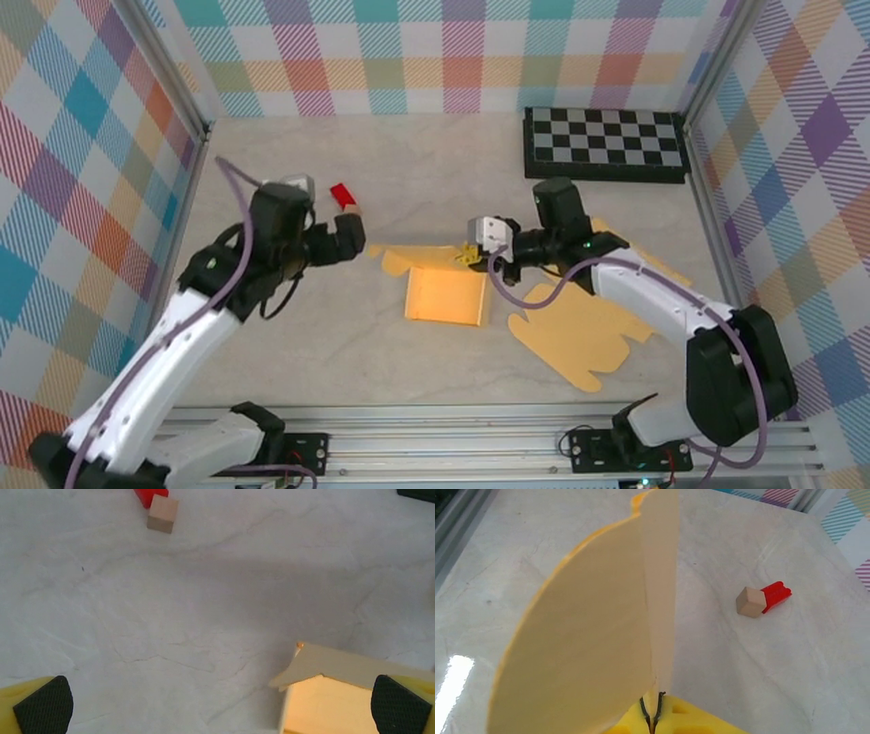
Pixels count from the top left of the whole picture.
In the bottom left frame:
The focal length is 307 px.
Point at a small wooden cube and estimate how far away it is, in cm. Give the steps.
Location: (163, 513)
Opposite edges: (158, 531), (166, 497)
Apparent size = √((166 - 158)² + (531 - 497)²) = 35 px
True size ≈ 4.0 cm
Depth = focal length × true size / apparent size = 307 × 4.0 / 35 = 35.1 cm
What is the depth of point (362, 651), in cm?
38.8
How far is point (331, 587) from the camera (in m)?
0.407
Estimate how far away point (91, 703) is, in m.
0.295
